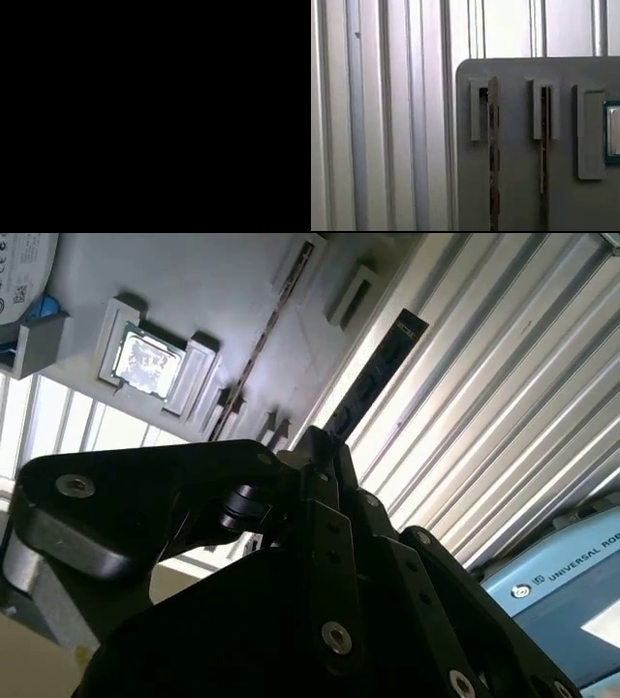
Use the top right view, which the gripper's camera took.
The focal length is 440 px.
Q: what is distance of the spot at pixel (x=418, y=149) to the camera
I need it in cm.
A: 28
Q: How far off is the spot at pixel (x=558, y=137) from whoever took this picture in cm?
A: 26
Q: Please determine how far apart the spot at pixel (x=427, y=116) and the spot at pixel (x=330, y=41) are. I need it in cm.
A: 8
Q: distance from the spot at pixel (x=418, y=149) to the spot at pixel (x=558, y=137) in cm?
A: 9
